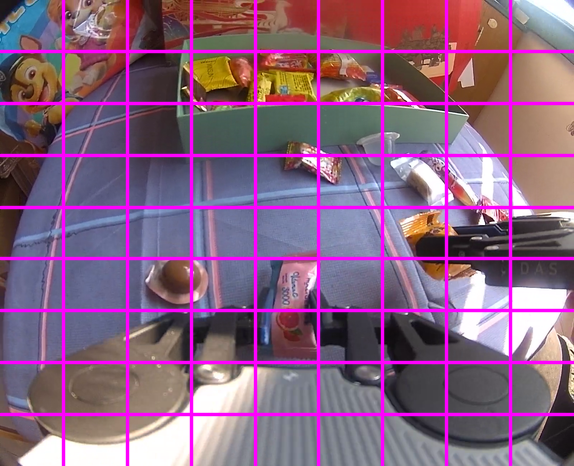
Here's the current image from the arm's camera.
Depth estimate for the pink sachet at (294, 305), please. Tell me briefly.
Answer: Depth: 14.2 cm.
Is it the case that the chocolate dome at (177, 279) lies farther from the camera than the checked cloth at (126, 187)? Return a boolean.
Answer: False
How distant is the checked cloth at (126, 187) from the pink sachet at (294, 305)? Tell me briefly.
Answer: Somewhere around 20.0 cm.
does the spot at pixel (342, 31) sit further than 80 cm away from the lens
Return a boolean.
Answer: False
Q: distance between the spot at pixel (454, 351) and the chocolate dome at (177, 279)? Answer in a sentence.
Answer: They're about 16.9 cm apart.
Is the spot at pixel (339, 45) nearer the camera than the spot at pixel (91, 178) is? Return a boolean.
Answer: False
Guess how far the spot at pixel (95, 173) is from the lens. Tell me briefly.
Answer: About 22.8 cm.
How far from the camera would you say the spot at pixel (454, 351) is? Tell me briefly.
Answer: Roughly 6.1 cm from the viewpoint.
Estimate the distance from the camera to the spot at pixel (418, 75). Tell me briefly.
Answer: 36.1 cm from the camera.
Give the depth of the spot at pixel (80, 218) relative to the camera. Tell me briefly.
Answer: Depth: 19.7 cm.
